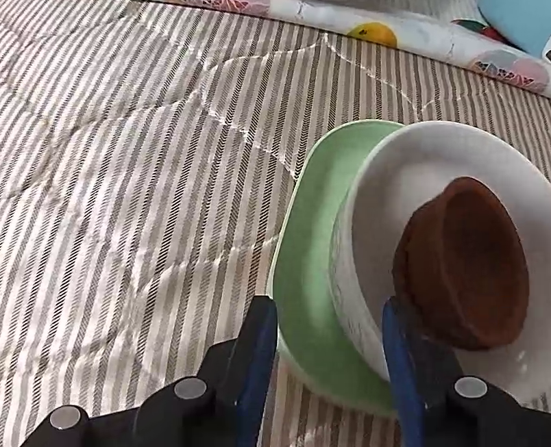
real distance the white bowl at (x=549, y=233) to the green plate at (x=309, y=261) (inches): 4.5
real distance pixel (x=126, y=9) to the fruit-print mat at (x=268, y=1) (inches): 4.5
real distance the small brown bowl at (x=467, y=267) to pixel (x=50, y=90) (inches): 10.5
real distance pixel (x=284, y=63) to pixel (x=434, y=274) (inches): 7.8
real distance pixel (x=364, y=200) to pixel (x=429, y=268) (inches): 1.4
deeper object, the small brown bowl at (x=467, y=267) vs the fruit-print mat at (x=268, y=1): fruit-print mat
